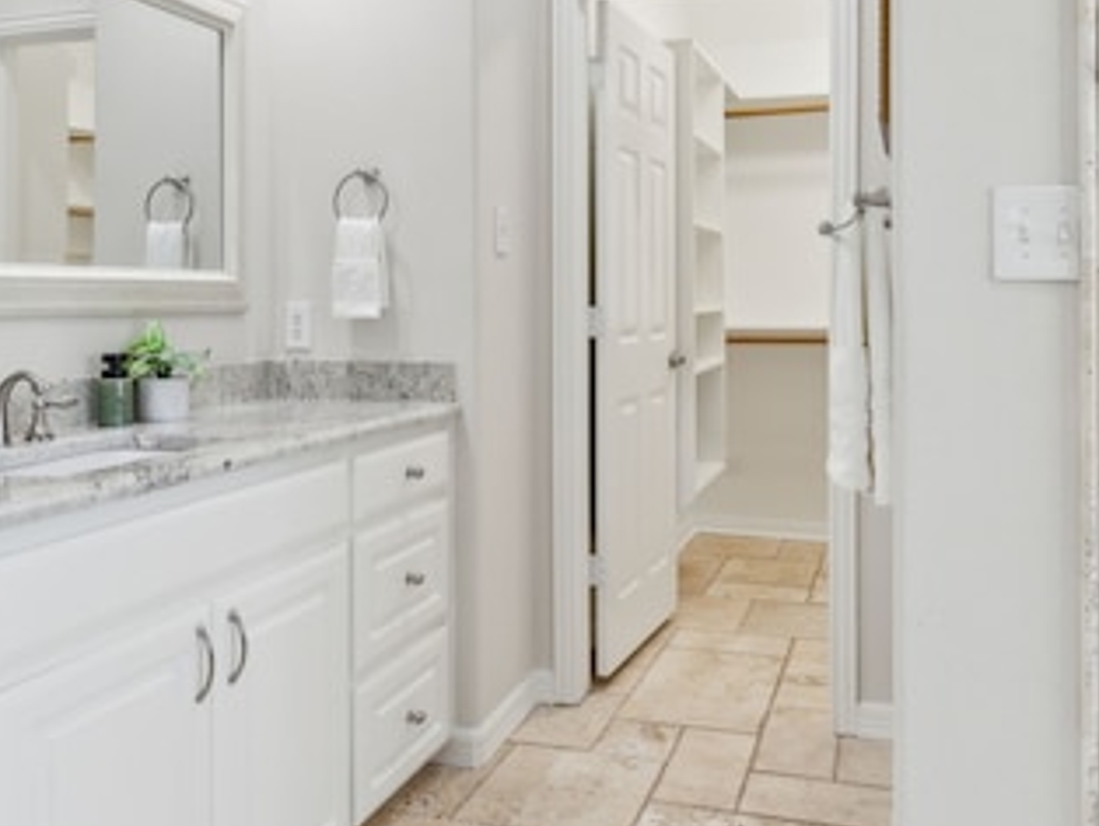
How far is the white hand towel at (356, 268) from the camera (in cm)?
266.8
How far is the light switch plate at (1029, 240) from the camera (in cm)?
136.4
